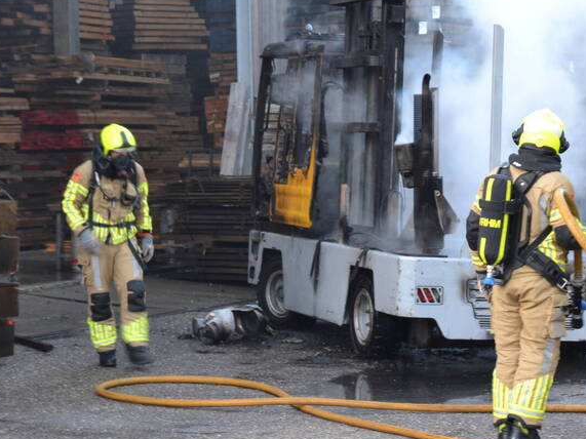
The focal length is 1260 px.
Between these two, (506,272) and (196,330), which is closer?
(506,272)

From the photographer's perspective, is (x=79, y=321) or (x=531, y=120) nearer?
(x=531, y=120)

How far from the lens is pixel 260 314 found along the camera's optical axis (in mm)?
10690

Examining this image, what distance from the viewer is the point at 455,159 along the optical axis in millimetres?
9707

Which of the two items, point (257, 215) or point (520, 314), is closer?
point (520, 314)

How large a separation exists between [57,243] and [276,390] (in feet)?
25.2

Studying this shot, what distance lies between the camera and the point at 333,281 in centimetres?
987

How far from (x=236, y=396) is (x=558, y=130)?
112 inches

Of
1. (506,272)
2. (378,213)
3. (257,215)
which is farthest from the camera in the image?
(257,215)

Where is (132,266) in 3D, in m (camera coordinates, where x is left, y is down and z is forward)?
(1.18, 0.35, 9.40)

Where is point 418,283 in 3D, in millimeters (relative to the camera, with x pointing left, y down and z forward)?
(-863, 442, 8651)

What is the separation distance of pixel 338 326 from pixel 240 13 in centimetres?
680

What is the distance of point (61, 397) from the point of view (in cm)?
816

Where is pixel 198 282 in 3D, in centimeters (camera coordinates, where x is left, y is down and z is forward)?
(108, 72, 1456)

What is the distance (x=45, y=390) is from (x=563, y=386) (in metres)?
3.44

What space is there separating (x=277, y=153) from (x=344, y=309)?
1599mm

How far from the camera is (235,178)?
1437 cm

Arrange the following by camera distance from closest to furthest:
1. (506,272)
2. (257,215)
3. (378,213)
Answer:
(506,272) < (378,213) < (257,215)

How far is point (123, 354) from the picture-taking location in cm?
1005

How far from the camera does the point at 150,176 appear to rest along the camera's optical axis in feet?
57.2

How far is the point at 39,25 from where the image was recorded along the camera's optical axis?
18.8m

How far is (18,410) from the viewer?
7.76 m

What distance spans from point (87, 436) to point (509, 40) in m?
5.51
